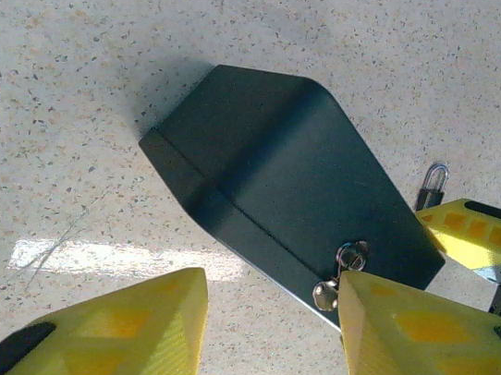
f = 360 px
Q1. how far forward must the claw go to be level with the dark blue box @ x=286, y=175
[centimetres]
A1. roughly 6.3 cm

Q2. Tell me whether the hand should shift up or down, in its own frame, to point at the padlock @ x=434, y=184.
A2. down

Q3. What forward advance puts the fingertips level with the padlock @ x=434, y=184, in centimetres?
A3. roughly 28.2 cm

